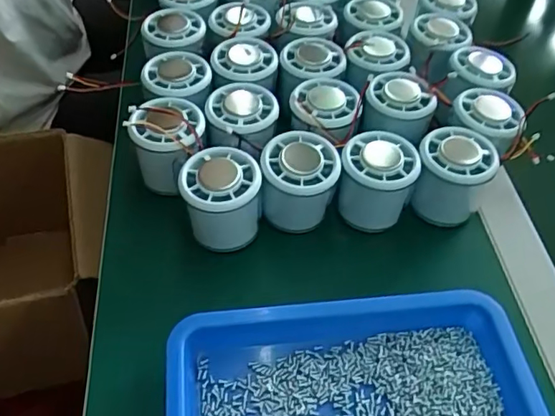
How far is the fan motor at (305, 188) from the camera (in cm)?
41.8
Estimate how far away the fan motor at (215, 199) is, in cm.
40.1
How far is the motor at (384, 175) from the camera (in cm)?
42.5
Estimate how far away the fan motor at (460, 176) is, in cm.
43.0
